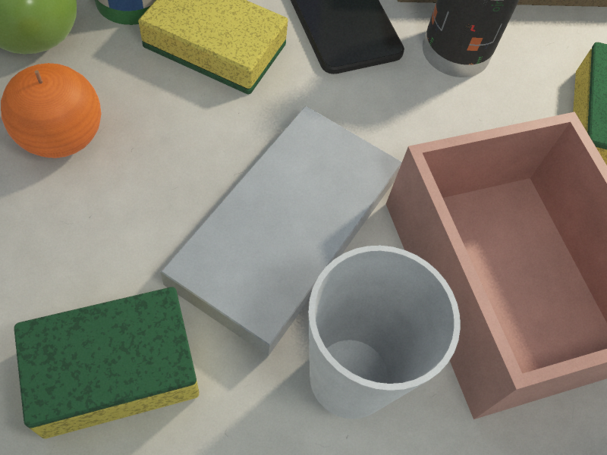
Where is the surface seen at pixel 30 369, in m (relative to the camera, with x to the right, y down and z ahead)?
(-0.151, 0.079, 0.367)

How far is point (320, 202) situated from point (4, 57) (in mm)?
276

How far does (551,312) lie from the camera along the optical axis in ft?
1.469

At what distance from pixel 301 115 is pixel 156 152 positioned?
10.9 cm

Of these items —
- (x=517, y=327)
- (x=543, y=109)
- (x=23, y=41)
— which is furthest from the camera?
(x=543, y=109)

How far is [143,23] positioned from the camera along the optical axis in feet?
1.659

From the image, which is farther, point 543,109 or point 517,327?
point 543,109

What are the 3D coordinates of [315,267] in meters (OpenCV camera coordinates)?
(0.008, 0.026, 0.428)

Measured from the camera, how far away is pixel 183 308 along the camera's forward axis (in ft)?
1.410

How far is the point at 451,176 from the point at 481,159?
0.023 metres

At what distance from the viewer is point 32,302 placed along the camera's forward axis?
42.3cm

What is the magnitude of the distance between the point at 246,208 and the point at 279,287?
61 mm

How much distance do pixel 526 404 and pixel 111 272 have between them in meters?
0.280

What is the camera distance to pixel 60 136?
43.7 centimetres

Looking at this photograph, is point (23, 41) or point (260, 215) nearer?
point (260, 215)

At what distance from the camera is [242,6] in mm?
521

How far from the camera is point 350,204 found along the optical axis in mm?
452

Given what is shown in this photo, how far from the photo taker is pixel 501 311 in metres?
0.445

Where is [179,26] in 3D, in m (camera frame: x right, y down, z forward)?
(-0.094, -0.153, 0.505)

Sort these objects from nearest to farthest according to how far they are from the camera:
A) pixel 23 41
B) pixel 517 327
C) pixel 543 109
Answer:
pixel 517 327, pixel 23 41, pixel 543 109

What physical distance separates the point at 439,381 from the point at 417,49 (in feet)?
0.920

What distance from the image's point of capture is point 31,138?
435 mm
